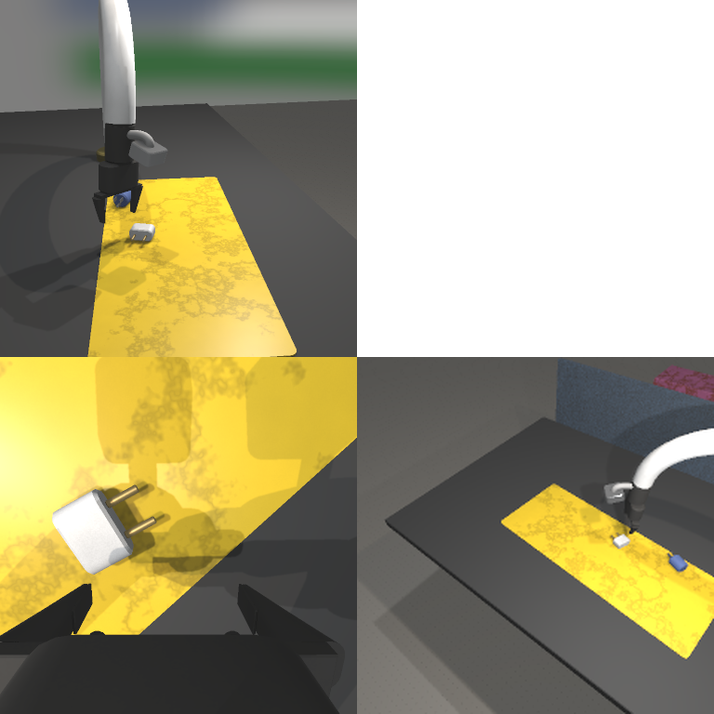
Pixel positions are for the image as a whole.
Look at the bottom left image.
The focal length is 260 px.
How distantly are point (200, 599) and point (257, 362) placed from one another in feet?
0.451

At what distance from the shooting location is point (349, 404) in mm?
149

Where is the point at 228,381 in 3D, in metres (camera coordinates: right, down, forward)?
(0.026, -0.080, 0.138)

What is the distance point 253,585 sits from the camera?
17.6 centimetres

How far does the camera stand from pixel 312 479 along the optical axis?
0.526 ft

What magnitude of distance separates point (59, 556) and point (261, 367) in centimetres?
15.0

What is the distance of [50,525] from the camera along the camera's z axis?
0.146 metres

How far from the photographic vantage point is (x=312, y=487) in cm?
16.2

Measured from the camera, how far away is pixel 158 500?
0.493 ft

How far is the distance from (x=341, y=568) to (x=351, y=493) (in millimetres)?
50

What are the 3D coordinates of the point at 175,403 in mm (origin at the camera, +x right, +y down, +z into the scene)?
(-2, -69, 137)

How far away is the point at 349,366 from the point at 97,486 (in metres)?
0.150

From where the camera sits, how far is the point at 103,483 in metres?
0.144

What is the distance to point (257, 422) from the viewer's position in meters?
0.145

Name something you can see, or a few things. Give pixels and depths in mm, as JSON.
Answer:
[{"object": "plug", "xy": [98, 529], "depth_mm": 130}]
